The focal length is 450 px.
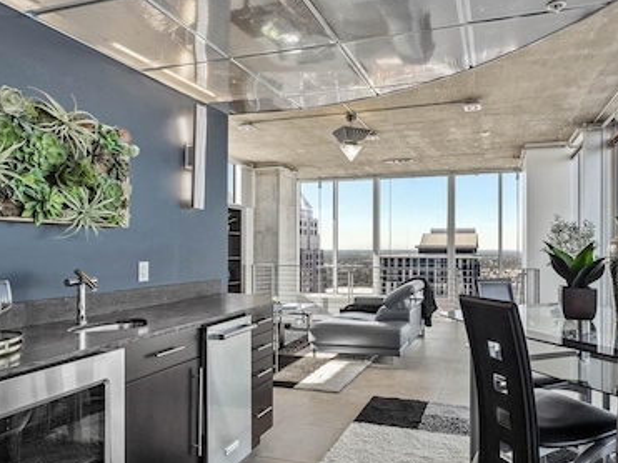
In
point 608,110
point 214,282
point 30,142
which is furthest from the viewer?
point 608,110

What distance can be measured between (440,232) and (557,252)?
734cm

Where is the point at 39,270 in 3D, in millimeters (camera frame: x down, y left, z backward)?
(191, 1264, -2361)

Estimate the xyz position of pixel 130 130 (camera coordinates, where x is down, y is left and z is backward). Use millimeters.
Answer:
(-601, 1040, -2906)

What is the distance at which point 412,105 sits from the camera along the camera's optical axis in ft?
16.5

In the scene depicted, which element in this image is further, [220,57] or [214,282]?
[214,282]

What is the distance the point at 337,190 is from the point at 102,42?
774 centimetres

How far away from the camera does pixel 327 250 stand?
10129 millimetres

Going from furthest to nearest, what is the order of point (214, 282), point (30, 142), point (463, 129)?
point (463, 129)
point (214, 282)
point (30, 142)

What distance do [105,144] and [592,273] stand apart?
2.52 m

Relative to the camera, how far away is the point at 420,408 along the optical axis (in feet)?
11.4

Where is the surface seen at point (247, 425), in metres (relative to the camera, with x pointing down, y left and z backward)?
(1.13, 0.34, -2.68)

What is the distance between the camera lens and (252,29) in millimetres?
2508

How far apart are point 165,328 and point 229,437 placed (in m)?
0.81

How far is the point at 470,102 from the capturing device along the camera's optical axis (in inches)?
188

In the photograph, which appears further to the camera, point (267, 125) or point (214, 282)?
point (267, 125)

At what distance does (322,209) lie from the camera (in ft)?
33.7

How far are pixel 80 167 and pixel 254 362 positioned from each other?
141cm

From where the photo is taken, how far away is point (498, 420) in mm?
1466

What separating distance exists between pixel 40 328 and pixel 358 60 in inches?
88.3

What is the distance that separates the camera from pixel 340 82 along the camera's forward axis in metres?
3.28

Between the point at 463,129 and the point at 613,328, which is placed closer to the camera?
the point at 613,328

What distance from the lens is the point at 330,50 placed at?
8.99ft
